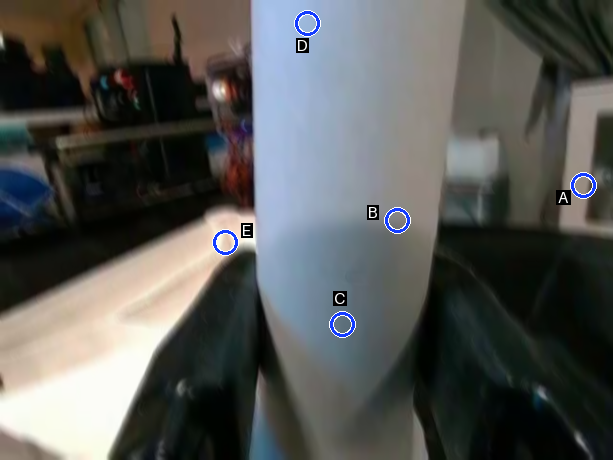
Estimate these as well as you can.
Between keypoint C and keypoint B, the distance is 2.5 centimeters.
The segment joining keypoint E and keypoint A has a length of 99.5 centimeters.
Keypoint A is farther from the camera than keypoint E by 48.3 centimeters.
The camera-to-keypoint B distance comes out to 7.6 centimeters.
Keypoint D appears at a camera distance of 6.6 centimeters.
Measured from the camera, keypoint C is 8.1 centimeters away.
